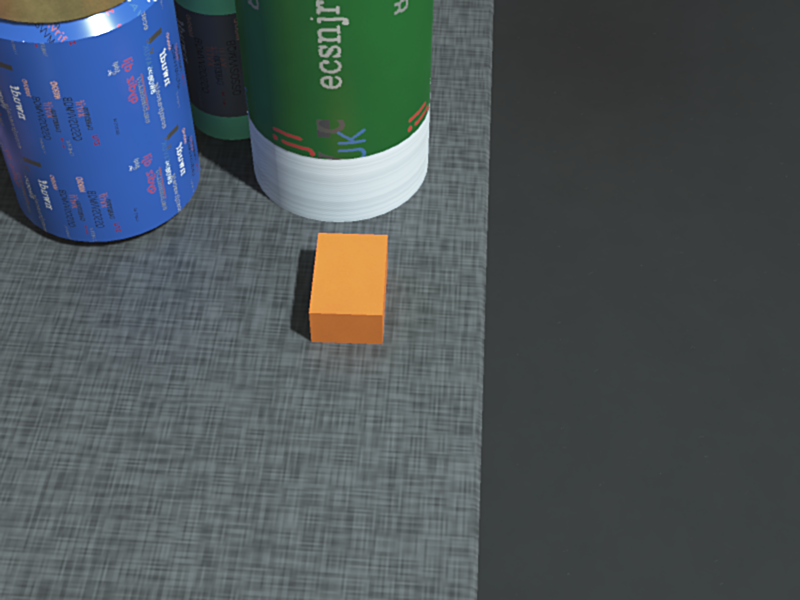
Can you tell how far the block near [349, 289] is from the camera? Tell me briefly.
The scene depth at the block near [349, 289] is 0.516 m.
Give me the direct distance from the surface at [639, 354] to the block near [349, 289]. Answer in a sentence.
The real-world distance between the surface at [639, 354] and the block near [349, 289] is approximately 0.916 m.
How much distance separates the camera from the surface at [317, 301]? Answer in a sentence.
The distance between the camera and the surface at [317, 301] comes out to 0.511 m.
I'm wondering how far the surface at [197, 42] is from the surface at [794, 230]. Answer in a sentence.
The direct distance between the surface at [794, 230] and the surface at [197, 42] works out to 1.123 m.
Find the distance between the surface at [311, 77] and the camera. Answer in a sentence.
In camera coordinates, the surface at [311, 77] has a depth of 0.507 m.
